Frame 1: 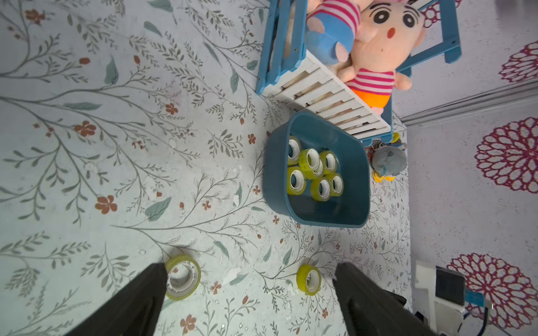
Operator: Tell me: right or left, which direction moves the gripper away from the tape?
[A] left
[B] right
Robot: B
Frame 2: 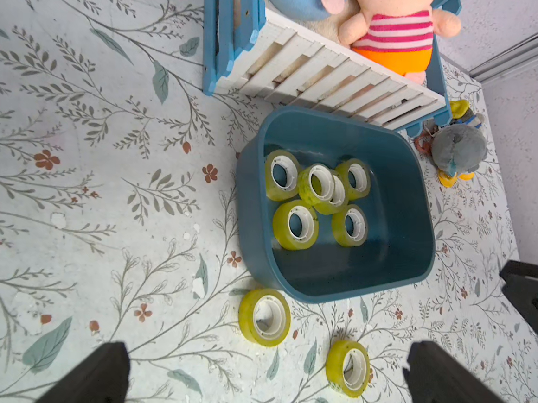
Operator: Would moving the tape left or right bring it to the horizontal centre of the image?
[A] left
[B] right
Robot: A
